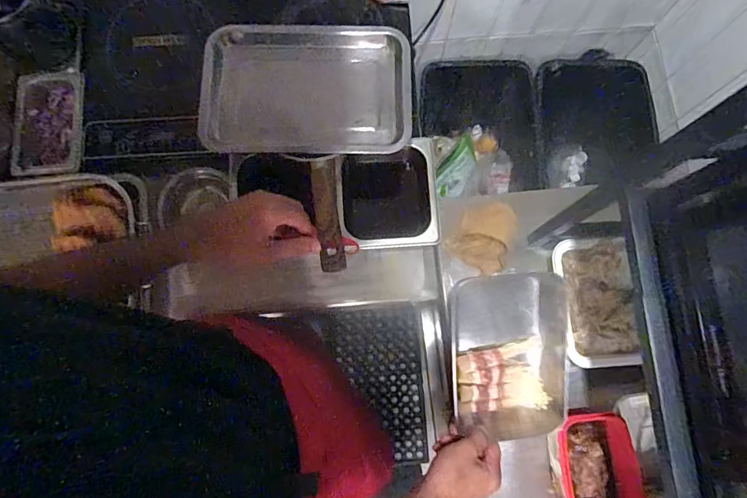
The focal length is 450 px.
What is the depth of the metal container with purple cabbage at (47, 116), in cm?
75.7
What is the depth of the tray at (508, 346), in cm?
61.5
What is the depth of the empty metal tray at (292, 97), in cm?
69.3
